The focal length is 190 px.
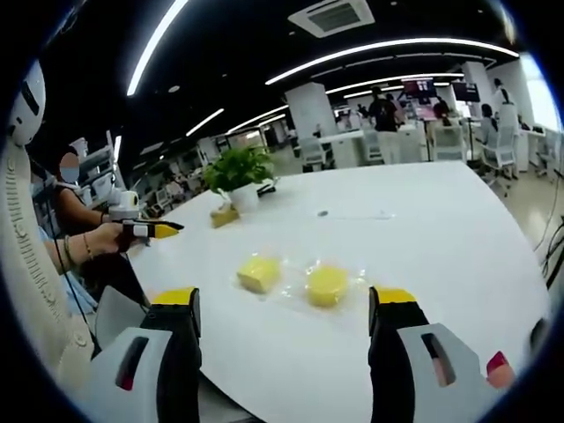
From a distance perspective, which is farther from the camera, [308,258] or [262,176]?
[262,176]

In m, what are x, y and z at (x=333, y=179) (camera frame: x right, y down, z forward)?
(0.275, -0.159, 0.994)

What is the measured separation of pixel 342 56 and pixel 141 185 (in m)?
6.903

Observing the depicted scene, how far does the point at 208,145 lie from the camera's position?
523.9 cm

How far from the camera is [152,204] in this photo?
4743 millimetres

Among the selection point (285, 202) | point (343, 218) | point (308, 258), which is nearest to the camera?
point (308, 258)

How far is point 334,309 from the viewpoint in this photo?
297mm

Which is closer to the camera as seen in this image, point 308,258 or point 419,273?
point 419,273

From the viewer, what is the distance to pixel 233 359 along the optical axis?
24.1cm

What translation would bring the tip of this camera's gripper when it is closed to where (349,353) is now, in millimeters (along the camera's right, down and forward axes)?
(89, 166, 78)

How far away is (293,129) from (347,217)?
555.4 centimetres

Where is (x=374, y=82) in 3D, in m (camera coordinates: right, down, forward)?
(2.887, -3.975, 4.374)

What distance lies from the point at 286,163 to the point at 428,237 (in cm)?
508.8

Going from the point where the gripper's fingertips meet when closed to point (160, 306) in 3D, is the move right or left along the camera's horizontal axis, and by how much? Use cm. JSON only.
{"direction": "left", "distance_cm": 7.8}

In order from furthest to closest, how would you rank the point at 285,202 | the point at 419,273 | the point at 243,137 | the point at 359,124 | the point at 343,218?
the point at 243,137
the point at 359,124
the point at 285,202
the point at 343,218
the point at 419,273

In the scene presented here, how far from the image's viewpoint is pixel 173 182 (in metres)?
4.994

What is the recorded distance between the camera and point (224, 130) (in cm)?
521.1

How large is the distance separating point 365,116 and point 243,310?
5829mm

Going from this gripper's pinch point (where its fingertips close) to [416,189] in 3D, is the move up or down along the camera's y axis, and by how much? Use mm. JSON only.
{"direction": "up", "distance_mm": 130}

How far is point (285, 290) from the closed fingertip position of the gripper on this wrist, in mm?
286

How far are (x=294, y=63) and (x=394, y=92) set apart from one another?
3.311 m

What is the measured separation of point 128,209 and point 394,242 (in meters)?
0.621

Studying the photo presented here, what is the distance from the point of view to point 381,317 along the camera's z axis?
0.070 meters

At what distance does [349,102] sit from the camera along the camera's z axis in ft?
16.610

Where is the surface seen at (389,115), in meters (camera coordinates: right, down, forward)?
(1.545, -1.354, 2.141)

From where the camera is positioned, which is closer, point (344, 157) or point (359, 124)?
point (344, 157)

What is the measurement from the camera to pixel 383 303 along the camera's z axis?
0.080 meters
